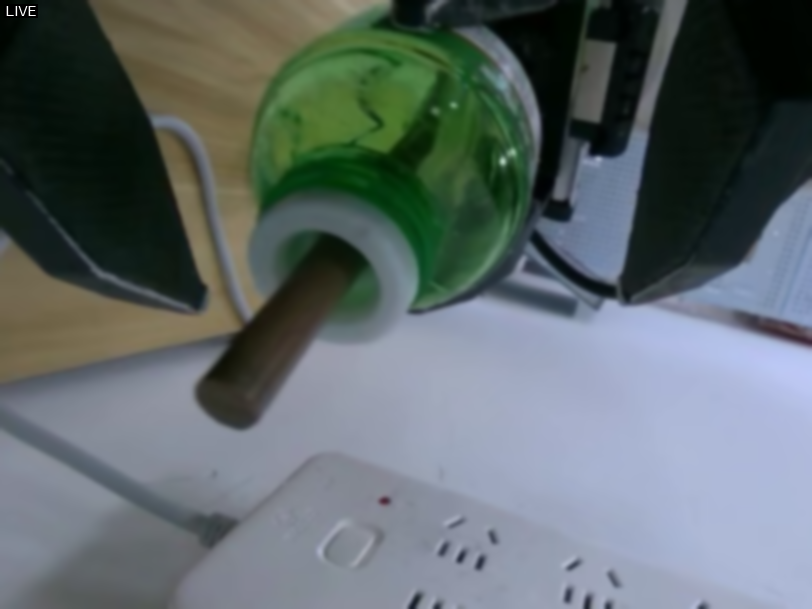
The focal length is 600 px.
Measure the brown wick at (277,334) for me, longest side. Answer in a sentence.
Physically, the brown wick at (277,334) is about 0.027 m in length.
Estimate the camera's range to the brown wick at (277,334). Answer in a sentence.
In camera coordinates, the brown wick at (277,334) has a depth of 0.069 m.
